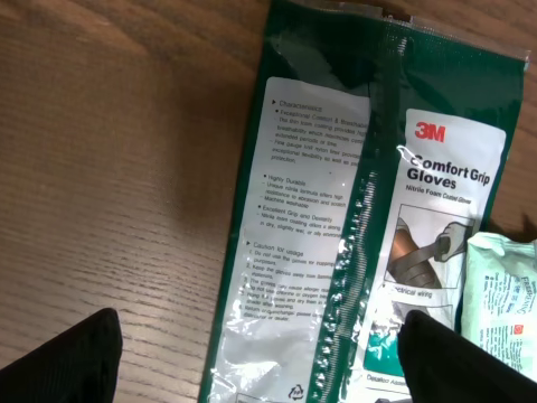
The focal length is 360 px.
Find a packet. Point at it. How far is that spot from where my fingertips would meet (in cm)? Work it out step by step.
Where the fingertips would meet: at (253, 330), depth ≈ 9.5 cm
Packet: at (380, 94), depth ≈ 17.6 cm
Ahead = object depth − fingertip depth = 17.6 − 9.5 = 8.1 cm
Right of the fingertips ≈ 6.1 cm
Down from the fingertips ≈ -8.6 cm
Distance = √(ahead² + right² + down²) = √(8.1² + 6.1² + (-8.6)²) = 13.3 cm
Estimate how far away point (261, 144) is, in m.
0.175
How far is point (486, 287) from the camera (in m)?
0.182
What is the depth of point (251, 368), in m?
0.184
